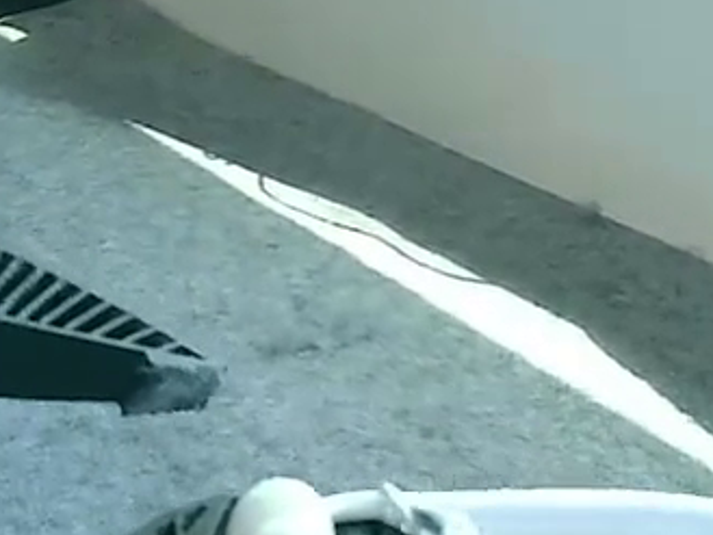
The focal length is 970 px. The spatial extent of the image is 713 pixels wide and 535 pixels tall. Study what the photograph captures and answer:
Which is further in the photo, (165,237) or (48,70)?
(48,70)

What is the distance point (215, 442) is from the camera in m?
0.402

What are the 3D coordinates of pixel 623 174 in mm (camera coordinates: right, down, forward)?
(150, -52, 559)

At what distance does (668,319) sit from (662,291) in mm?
25

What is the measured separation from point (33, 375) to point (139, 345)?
0.063 ft

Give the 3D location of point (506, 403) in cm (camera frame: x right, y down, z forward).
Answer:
(6.7, 6.1, 43.6)

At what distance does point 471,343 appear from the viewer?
472 mm

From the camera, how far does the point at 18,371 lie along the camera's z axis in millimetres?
169

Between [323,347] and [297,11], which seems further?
[297,11]

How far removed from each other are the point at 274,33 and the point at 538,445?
15.40 inches

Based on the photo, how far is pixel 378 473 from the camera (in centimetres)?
39.4

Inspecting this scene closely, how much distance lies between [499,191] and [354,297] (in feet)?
0.478

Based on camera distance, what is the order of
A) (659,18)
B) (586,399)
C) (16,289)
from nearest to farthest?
(16,289), (586,399), (659,18)

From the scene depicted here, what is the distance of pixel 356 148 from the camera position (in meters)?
0.631

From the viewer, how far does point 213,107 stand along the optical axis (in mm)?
666

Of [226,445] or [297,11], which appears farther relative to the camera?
[297,11]

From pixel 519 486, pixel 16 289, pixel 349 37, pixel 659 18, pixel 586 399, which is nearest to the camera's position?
pixel 16 289

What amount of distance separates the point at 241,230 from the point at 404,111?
16.1cm

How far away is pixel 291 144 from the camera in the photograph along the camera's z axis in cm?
63.1

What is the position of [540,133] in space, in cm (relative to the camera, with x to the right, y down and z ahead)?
(10.8, -7.9, 58.4)

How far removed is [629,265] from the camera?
53.9cm

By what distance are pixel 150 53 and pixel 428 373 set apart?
15.61 inches

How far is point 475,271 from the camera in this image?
0.524 meters
